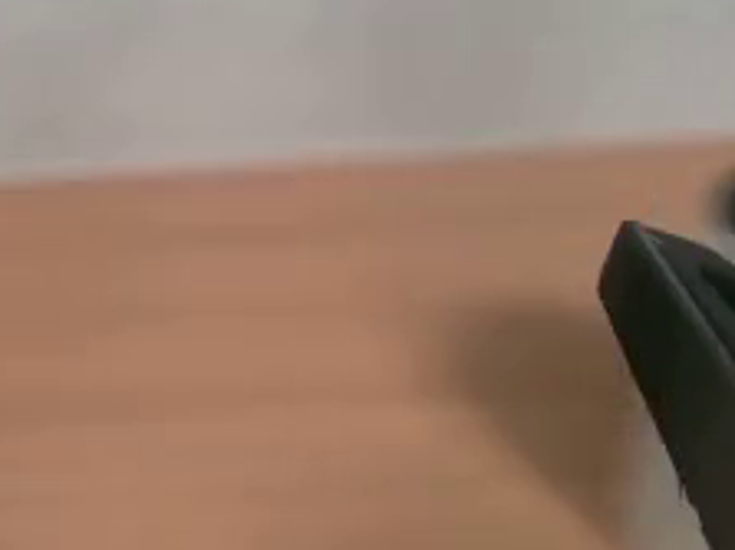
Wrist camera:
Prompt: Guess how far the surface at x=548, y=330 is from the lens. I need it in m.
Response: About 0.788 m from the camera.

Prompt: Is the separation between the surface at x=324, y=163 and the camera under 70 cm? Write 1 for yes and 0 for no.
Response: 0

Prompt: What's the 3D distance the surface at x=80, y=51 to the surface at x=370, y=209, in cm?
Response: Roughly 27.9 cm.

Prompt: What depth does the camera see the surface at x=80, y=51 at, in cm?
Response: Somewhere near 89.1 cm.

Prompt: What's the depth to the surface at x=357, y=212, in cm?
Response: Roughly 91.7 cm from the viewpoint.

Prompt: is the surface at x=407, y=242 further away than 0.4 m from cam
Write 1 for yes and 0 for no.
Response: 1

